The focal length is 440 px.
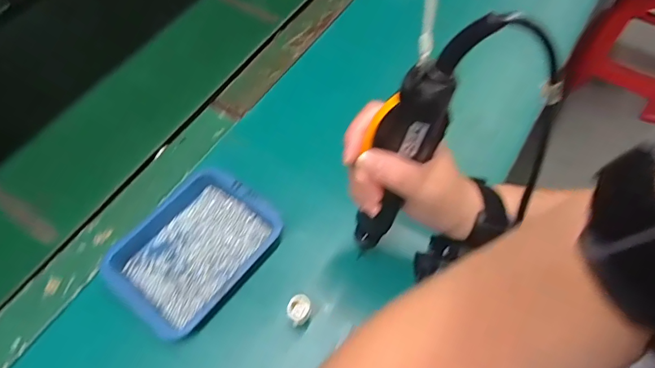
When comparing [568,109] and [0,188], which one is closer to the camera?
[0,188]

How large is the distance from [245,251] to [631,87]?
141.9 cm

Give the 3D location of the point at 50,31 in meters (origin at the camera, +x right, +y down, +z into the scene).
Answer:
(-0.440, -0.242, 0.704)

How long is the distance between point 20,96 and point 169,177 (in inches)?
15.48

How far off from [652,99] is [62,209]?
1.592 m

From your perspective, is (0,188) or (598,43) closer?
(0,188)

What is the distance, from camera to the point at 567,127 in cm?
147.5

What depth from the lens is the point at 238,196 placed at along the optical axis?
1.549 ft

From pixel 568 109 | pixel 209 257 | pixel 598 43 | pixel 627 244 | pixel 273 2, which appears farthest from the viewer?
pixel 568 109

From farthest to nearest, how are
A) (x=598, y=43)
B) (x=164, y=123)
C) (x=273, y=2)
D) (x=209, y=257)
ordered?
1. (x=598, y=43)
2. (x=273, y=2)
3. (x=164, y=123)
4. (x=209, y=257)

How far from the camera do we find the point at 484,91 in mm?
523

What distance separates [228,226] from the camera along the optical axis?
18.27 inches

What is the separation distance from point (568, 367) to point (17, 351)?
0.454m

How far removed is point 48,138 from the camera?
52.5 cm

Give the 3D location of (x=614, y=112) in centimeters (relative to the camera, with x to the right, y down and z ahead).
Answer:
(91.7, -22.8, 141.5)

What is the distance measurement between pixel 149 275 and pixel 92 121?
23.2 centimetres

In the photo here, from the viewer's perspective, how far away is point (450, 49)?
0.239 m

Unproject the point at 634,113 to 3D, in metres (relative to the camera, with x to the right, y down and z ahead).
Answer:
(0.971, -0.222, 1.401)

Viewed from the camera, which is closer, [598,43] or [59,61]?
[59,61]

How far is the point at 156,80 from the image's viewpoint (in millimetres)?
578

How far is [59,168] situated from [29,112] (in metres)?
0.267

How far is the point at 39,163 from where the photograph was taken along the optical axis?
0.519 meters

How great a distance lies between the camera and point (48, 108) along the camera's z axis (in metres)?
0.734
